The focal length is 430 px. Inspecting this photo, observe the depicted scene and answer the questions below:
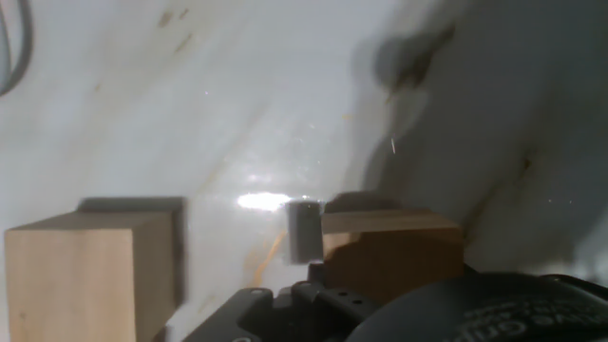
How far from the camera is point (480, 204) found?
9.69 inches

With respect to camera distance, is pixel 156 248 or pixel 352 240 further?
pixel 156 248

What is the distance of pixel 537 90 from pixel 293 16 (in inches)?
5.61

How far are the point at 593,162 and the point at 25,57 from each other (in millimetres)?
327

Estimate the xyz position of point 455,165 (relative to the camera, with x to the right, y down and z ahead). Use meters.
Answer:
(0.083, -0.004, 0.245)

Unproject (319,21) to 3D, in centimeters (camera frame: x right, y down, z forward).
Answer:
(0.5, -8.4, 24.0)

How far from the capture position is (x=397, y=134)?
0.801 ft

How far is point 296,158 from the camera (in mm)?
246

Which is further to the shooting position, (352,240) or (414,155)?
(414,155)

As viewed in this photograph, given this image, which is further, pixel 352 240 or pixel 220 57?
pixel 220 57

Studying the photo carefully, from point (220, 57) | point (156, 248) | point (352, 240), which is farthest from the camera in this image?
point (220, 57)

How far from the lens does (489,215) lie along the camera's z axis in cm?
24.6

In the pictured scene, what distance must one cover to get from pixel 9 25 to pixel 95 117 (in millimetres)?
71

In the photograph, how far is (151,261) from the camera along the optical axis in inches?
8.45

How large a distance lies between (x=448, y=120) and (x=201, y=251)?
161 millimetres

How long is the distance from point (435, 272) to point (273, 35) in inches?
6.05

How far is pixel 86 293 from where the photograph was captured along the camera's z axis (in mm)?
194

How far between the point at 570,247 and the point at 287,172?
0.17 metres

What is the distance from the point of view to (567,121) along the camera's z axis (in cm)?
24.2

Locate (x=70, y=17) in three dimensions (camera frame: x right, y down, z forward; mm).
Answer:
(-134, -87, 242)

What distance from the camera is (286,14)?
0.24m

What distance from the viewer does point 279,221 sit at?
0.25 m

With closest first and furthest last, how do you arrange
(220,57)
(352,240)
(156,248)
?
1. (352,240)
2. (156,248)
3. (220,57)
